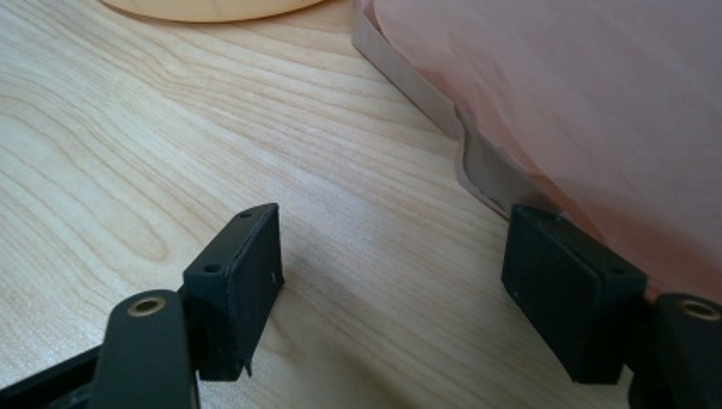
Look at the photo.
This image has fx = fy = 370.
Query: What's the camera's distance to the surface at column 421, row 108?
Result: 14cm
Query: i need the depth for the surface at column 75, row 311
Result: 10cm
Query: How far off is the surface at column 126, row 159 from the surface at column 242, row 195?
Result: 5cm
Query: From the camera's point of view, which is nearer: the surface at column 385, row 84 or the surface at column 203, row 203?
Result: The surface at column 203, row 203
